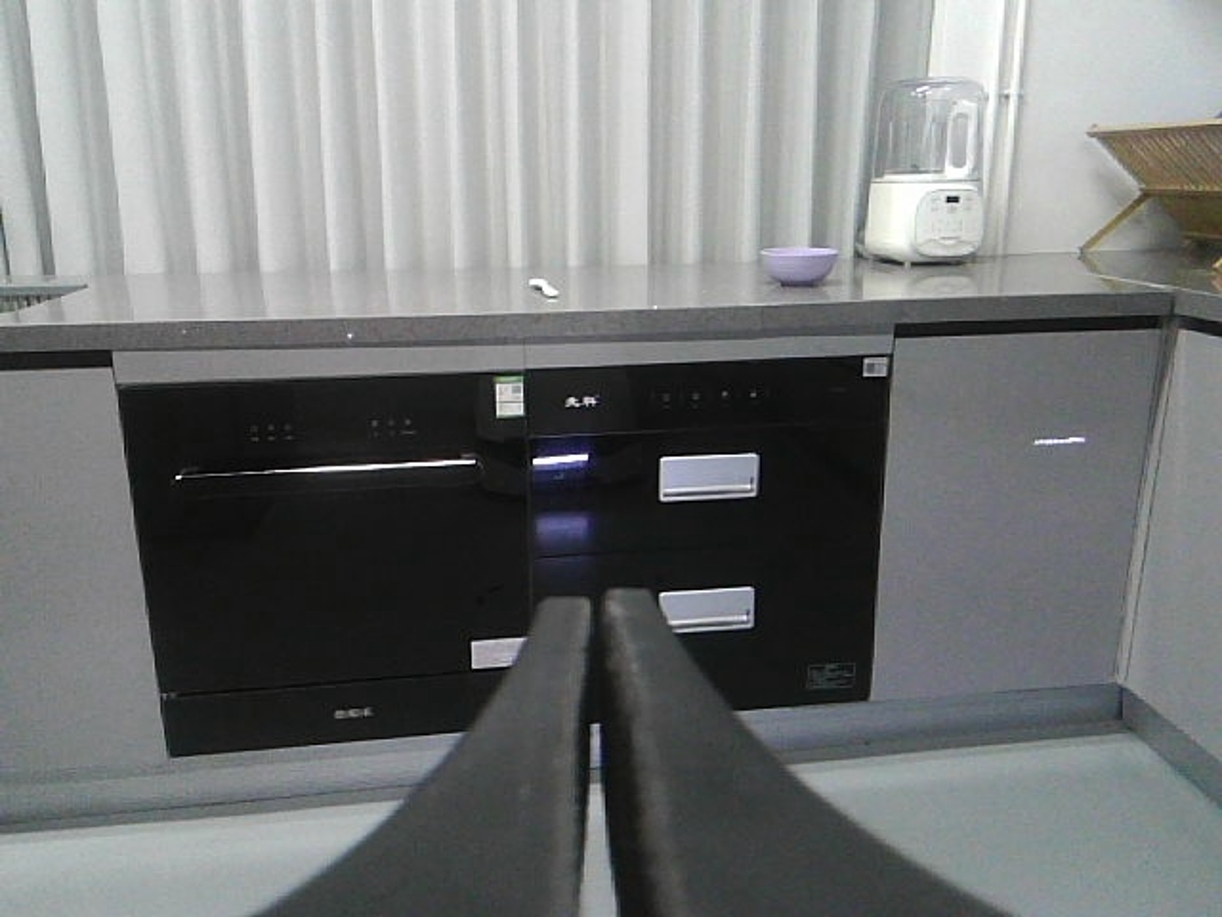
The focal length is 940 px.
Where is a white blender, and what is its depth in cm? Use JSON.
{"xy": [921, 170], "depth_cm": 194.5}
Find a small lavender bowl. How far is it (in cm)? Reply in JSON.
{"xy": [800, 264], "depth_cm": 159.9}
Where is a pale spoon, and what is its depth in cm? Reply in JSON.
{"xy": [545, 287], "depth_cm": 159.7}
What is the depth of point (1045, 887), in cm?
138.3
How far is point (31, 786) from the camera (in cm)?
151.4
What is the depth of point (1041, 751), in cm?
170.3
